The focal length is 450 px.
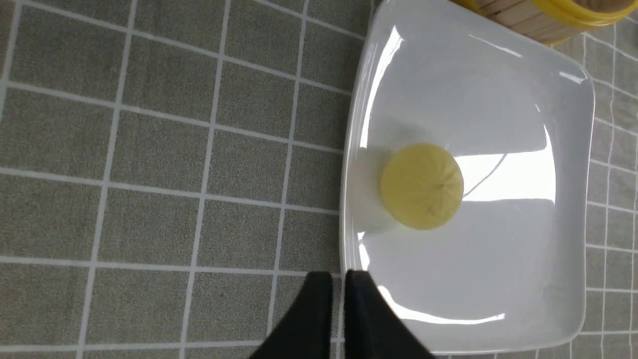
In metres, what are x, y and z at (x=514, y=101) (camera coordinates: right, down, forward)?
(0.156, -0.068, 0.366)

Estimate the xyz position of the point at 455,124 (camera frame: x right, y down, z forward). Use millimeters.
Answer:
(99, -45, 334)

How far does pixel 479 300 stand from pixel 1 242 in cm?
30.1

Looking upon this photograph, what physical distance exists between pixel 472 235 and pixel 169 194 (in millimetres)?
221

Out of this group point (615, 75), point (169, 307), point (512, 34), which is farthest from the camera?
point (615, 75)

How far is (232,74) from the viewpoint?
0.258 metres

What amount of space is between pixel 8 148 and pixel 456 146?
0.902 ft

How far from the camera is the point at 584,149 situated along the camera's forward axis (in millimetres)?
386

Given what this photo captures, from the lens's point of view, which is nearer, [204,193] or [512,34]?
[204,193]

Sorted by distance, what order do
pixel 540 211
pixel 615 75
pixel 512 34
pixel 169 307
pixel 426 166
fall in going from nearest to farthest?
1. pixel 169 307
2. pixel 426 166
3. pixel 512 34
4. pixel 540 211
5. pixel 615 75

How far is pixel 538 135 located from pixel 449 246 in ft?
0.439

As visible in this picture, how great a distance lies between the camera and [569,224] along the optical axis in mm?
383

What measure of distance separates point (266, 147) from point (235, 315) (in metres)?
0.098

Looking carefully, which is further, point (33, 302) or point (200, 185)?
point (200, 185)

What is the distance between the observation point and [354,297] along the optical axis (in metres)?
0.103

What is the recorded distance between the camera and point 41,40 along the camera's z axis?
0.214 m

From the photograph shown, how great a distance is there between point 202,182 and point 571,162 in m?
0.312

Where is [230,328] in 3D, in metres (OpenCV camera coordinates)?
(-0.051, 0.080, 0.251)

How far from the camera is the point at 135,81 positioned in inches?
9.19

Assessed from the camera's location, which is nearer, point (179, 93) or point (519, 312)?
point (179, 93)

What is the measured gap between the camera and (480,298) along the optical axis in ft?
1.113

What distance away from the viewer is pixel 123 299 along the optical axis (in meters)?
0.226

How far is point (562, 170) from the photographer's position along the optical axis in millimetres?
387
